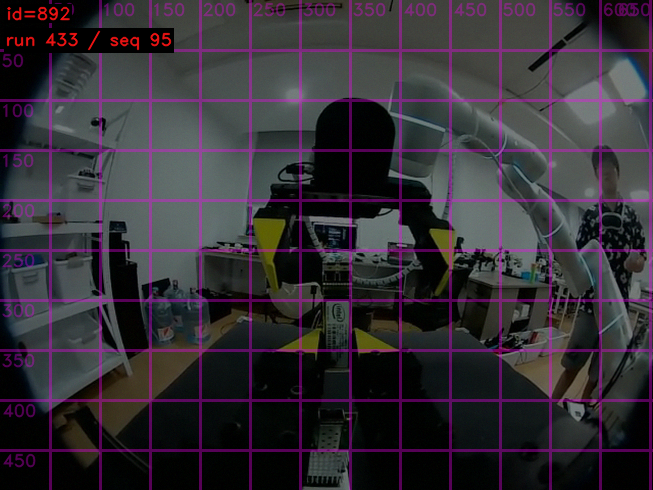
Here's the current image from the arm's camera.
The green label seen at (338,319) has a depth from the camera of 0.10 meters.
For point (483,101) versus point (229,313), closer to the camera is point (483,101).
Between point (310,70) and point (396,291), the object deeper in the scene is point (396,291).
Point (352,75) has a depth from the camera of 1.52 meters.
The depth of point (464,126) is 0.26 meters.
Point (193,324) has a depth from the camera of 1.46 meters.
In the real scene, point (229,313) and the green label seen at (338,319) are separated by 2.67 meters, point to point.
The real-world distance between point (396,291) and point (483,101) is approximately 2.44 meters.
